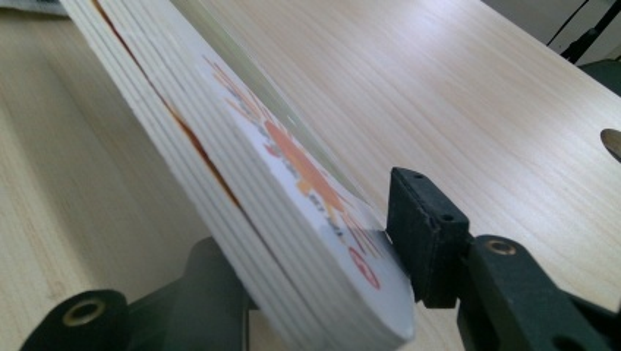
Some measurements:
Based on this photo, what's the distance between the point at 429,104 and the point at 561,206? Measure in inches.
Around 4.3 inches.
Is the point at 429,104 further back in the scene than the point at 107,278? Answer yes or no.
Yes.
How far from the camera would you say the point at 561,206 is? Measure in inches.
Around 8.1 inches.
